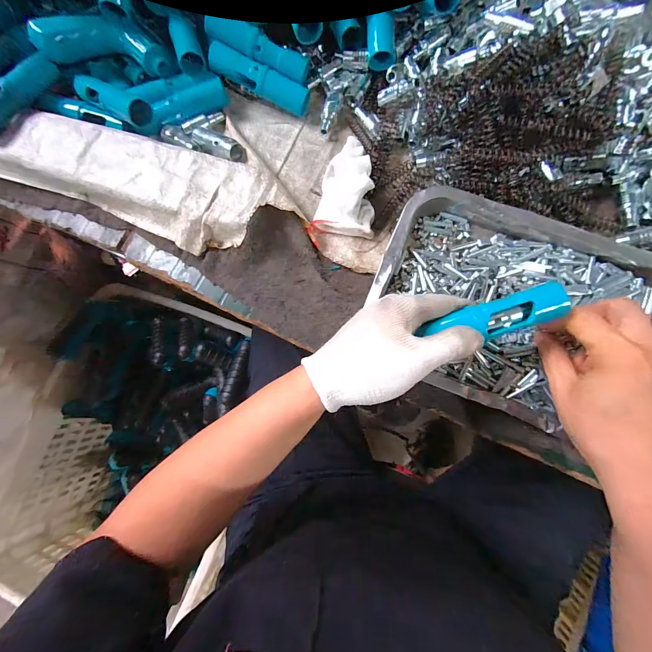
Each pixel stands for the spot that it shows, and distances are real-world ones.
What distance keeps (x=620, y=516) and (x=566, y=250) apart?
0.215 metres

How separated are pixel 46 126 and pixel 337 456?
21.46 inches

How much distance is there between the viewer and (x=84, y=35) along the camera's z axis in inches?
13.83

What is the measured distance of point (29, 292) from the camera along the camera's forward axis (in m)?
0.559

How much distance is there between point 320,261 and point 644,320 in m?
0.271

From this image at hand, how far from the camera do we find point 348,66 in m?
0.369

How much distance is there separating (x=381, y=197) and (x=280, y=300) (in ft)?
0.536

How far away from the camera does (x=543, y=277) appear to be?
0.298 metres

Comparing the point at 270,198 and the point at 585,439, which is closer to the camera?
the point at 585,439

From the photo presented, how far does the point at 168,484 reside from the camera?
243 mm

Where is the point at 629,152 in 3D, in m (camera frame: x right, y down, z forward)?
(0.296, -0.170, 0.304)

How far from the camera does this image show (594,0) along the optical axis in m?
0.326

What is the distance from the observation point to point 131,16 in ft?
1.140

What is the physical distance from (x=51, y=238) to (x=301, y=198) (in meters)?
0.556

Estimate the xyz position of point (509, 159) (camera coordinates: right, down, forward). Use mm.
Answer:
(177, -161, 299)

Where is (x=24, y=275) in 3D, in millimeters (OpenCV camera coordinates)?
(-529, -90, 546)

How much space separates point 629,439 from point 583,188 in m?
0.235

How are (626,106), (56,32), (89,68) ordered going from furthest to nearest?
1. (89,68)
2. (56,32)
3. (626,106)

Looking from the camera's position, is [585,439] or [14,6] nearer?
[585,439]

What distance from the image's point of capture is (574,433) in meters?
0.235

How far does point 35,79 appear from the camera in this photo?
36.5 cm

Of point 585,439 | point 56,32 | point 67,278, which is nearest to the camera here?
point 585,439

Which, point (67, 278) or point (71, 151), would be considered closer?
point (71, 151)
